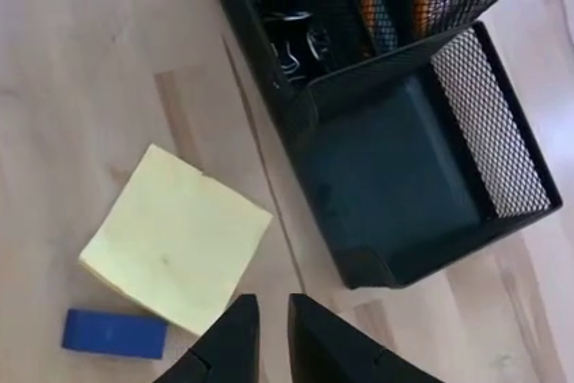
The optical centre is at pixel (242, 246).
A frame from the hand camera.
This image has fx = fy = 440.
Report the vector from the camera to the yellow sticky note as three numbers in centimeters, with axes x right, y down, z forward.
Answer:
(-3.5, 0.4, 23.0)
